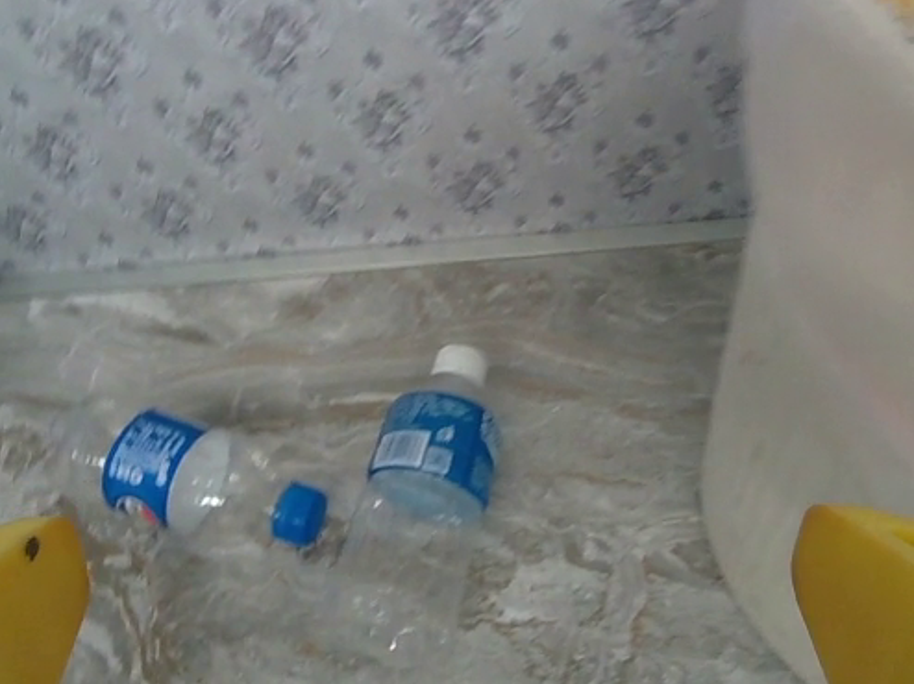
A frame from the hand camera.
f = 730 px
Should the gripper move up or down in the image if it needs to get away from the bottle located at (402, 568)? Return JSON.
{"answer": "up"}
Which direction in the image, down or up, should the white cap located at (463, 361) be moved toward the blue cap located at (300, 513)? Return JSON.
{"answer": "down"}
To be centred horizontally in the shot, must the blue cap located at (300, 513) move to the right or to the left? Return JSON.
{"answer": "right"}
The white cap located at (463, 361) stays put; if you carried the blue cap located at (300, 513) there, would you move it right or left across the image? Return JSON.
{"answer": "right"}
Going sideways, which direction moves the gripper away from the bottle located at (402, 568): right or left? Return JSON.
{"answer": "right"}
